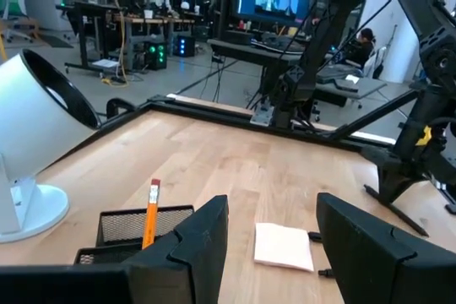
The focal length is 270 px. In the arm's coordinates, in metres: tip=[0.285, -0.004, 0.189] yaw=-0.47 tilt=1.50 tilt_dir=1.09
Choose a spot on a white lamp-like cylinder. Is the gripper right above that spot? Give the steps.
White lamp-like cylinder: pixel (19, 135)
Going straight down, the gripper lands: below the picture
Error right in the picture: about -0.222 m
Error up in the picture: about 0.155 m
Picture right, in the arm's axes = (cos(yaw), sin(yaw)) = (cos(-0.47), sin(-0.47)) = (0.892, -0.453)
Picture up, in the arm's axes = (-sin(yaw), cos(yaw)) = (0.453, 0.892)
Move = error right * picture right + error up * picture up = -0.222 * (0.892, -0.453) + 0.155 * (0.453, 0.892) = (-0.128, 0.239) m
Goal = tip + move = (0.285, -0.004) + (-0.128, 0.239) = (0.157, 0.235) m
Length of the move = sqrt((-0.128)^2 + 0.239^2) = 0.271 m
Lined up (within 0.02 m)? 0.271 >= 0.02, so no
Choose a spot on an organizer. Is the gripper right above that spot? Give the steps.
Organizer: pixel (125, 228)
Going straight down, the gripper lands: below the picture
Error right in the picture: about -0.122 m
Error up in the picture: about 0.156 m
Picture right, in the arm's axes = (cos(yaw), sin(yaw)) = (cos(-0.47), sin(-0.47)) = (0.892, -0.453)
Picture up, in the arm's axes = (-sin(yaw), cos(yaw)) = (0.453, 0.892)
Move = error right * picture right + error up * picture up = -0.122 * (0.892, -0.453) + 0.156 * (0.453, 0.892) = (-0.038, 0.194) m
Goal = tip + move = (0.285, -0.004) + (-0.038, 0.194) = (0.247, 0.190) m
Length of the move = sqrt((-0.038)^2 + 0.194^2) = 0.198 m
Lined up (within 0.02 m)? 0.198 >= 0.02, so no
